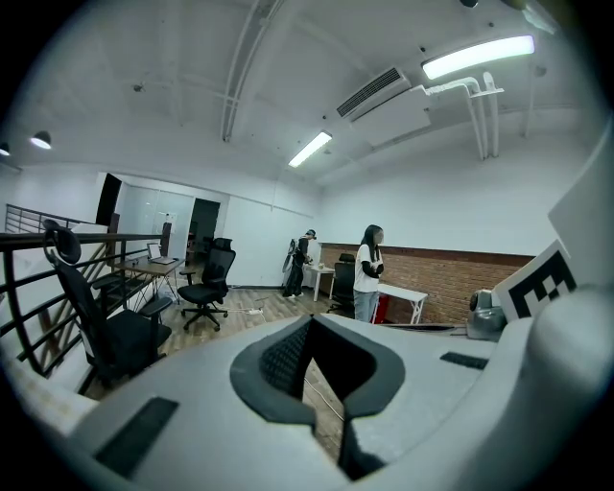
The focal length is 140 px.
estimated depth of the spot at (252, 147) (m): 3.11
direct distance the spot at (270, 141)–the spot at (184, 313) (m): 3.69
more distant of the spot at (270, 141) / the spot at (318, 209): spot at (318, 209)
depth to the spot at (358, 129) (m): 1.93
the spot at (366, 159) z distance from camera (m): 2.82
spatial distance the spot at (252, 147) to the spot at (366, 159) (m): 2.74
